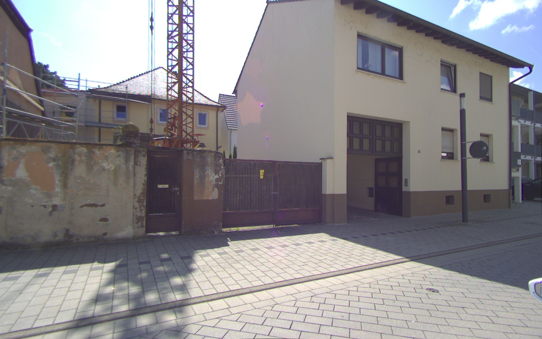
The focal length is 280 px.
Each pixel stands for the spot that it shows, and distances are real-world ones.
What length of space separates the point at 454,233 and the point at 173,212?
7.70 metres

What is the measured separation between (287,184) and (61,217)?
5.73 meters

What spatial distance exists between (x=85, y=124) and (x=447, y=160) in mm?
23588

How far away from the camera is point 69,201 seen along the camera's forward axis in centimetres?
594

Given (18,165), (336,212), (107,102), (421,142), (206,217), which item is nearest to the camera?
(18,165)

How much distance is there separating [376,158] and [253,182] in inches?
260

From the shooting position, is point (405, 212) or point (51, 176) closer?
point (51, 176)

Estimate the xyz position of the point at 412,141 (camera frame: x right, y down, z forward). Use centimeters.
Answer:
(557, -113, 1108)

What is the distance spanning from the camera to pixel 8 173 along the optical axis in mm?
5460

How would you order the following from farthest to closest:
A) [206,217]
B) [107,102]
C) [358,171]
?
[107,102]
[358,171]
[206,217]

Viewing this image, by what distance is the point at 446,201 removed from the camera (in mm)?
12414

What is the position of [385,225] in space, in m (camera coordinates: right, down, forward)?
(3.51, 1.62, 8.70)

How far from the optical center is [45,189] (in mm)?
5761

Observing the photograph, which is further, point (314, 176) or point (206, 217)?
point (314, 176)

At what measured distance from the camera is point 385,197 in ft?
38.9

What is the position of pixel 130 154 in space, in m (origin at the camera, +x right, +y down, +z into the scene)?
(-3.35, -0.37, 6.54)

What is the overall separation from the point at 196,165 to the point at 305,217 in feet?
12.9

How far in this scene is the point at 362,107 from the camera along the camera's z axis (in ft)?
32.2

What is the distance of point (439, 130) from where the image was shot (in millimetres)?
12217

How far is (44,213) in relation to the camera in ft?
18.7

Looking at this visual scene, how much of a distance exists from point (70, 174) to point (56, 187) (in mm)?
352

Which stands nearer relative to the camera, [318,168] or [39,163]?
[39,163]

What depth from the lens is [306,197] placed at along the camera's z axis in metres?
9.12
